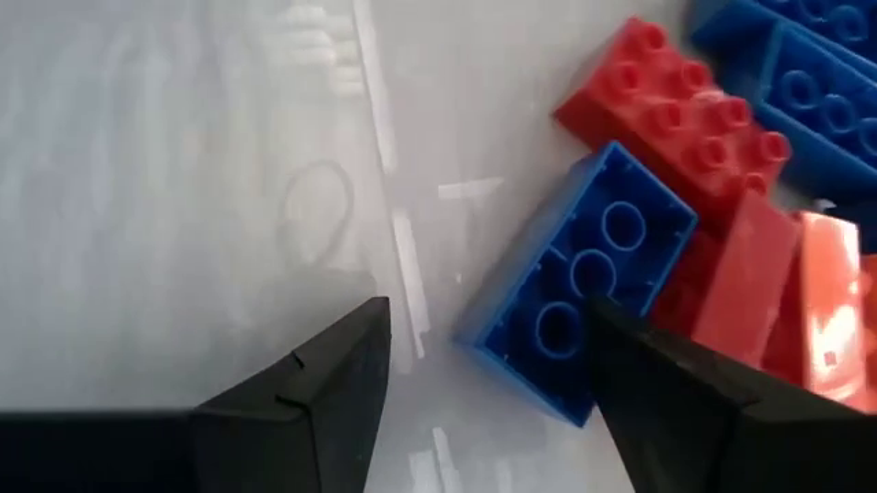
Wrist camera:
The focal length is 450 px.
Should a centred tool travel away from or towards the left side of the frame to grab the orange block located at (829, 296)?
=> away from
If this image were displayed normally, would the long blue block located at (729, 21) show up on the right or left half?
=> right
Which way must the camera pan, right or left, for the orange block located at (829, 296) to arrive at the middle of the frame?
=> right
